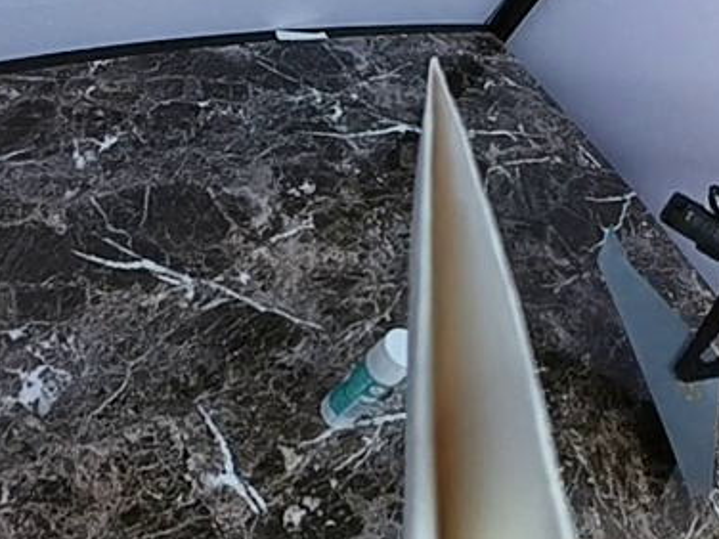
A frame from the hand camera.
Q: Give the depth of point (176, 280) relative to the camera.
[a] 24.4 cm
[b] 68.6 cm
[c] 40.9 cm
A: c
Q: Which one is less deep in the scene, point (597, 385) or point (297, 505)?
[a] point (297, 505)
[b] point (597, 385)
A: a
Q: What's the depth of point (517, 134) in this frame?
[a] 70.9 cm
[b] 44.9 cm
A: a
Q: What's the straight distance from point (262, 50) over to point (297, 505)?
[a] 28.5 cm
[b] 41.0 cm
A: b
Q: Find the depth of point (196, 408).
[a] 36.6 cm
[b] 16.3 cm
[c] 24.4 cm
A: a
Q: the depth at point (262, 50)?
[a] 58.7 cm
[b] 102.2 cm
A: a
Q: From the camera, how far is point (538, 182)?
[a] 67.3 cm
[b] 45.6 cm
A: a
